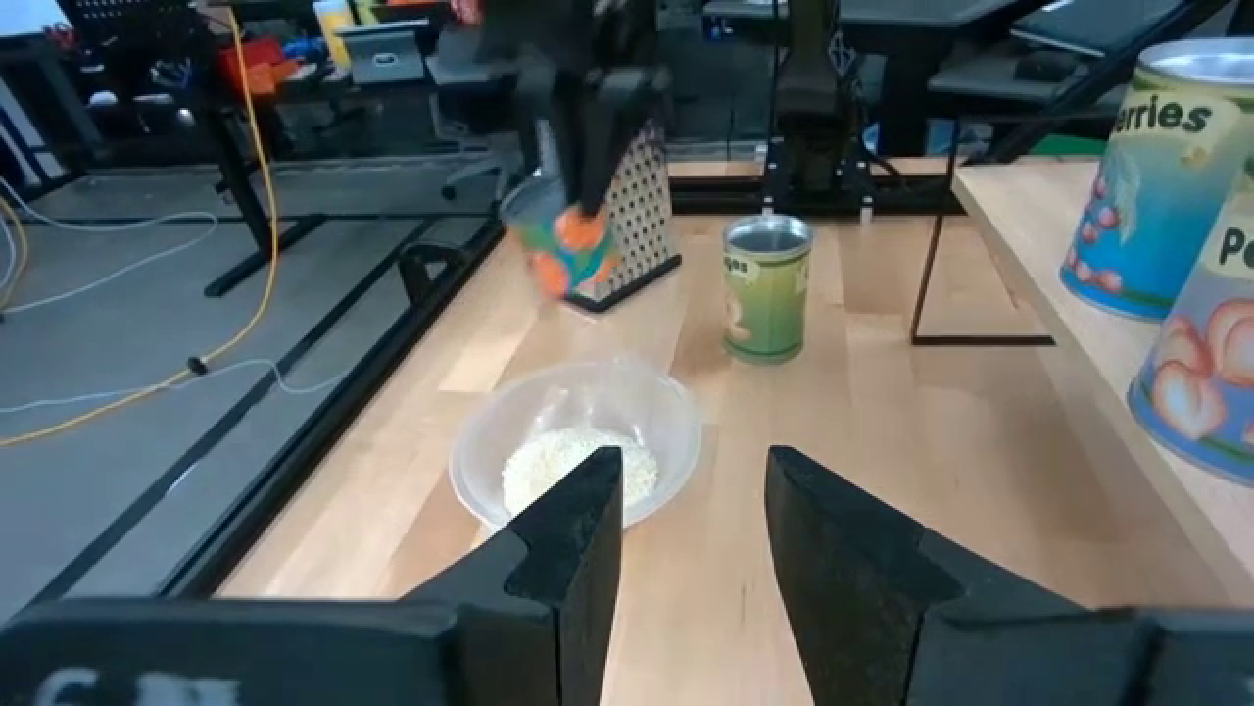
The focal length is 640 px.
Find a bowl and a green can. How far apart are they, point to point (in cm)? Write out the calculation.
Bowl: at (616, 395), depth ≈ 45.5 cm
Green can: at (769, 242), depth ≈ 49.4 cm
Offset across the image ≈ 16.6 cm
Depth offset = 49.4 - 45.5 = 3.9 cm
Straight-line distance = √(offset across the image² + depth offset²) = √(16.6² + 3.9²) = 17.1 cm
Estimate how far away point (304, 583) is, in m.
0.383
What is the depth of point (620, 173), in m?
0.566
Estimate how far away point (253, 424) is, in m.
1.924
